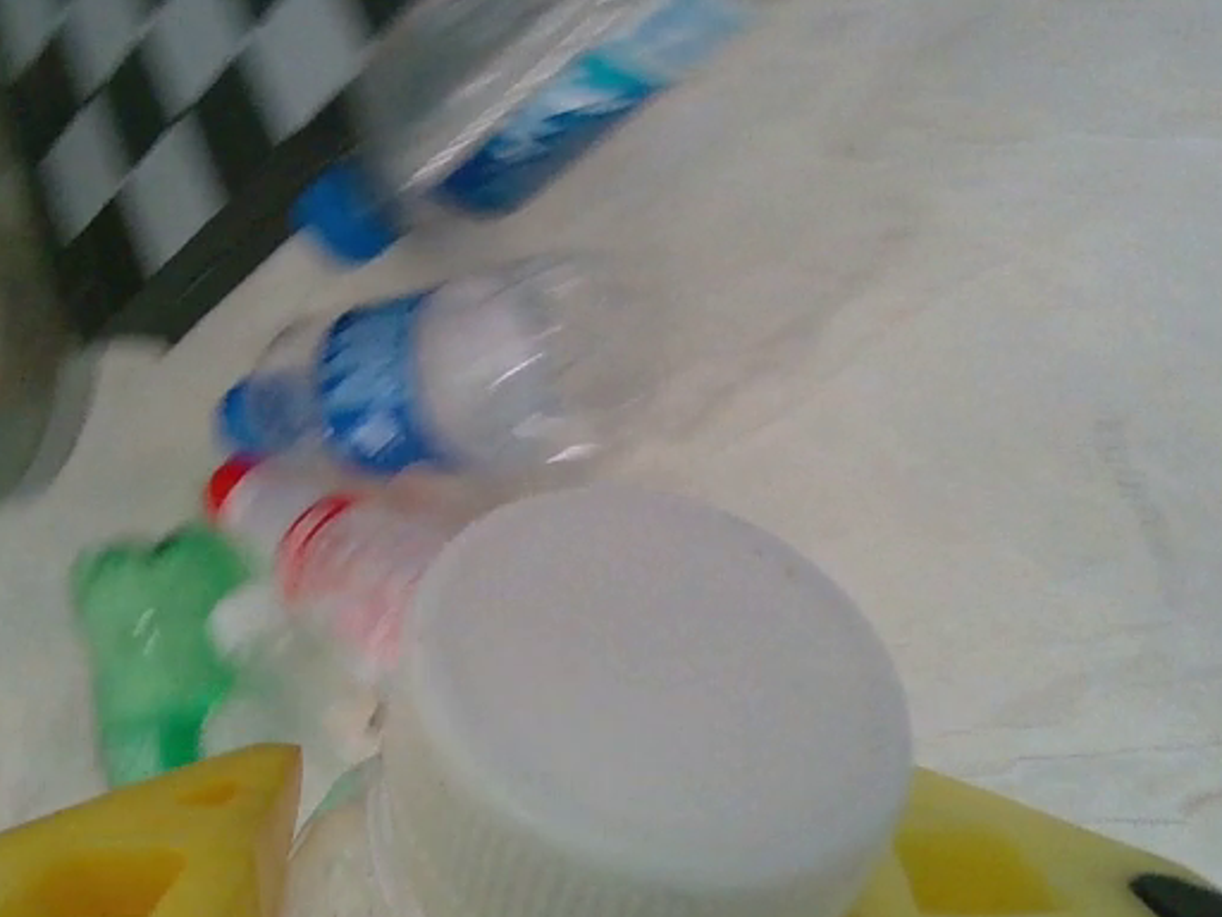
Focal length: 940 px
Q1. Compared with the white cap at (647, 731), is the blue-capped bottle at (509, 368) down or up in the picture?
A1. up

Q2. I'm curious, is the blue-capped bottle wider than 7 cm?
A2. no

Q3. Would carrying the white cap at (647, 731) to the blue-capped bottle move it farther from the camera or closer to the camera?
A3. farther

